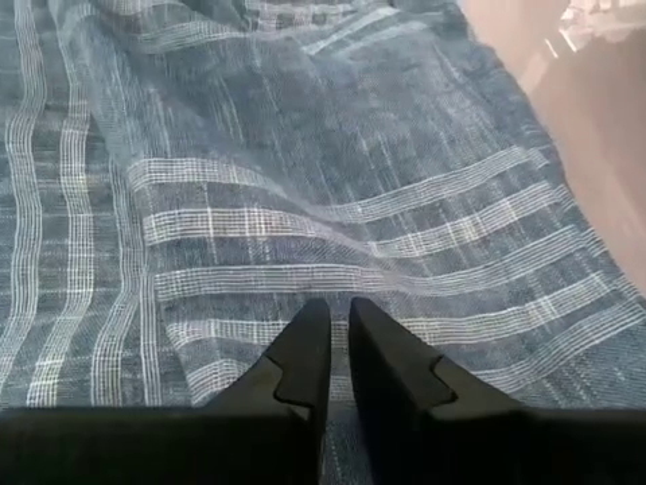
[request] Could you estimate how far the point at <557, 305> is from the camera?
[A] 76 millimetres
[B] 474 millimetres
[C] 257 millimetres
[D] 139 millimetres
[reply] D
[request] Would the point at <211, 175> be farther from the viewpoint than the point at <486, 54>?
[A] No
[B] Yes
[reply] A
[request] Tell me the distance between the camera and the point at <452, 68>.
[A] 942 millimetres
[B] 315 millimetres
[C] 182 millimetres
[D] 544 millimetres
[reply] C
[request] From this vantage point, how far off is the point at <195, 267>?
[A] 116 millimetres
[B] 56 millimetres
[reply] A
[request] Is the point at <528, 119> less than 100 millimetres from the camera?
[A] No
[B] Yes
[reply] A
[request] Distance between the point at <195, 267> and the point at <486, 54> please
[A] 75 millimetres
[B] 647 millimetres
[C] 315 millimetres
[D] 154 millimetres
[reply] D
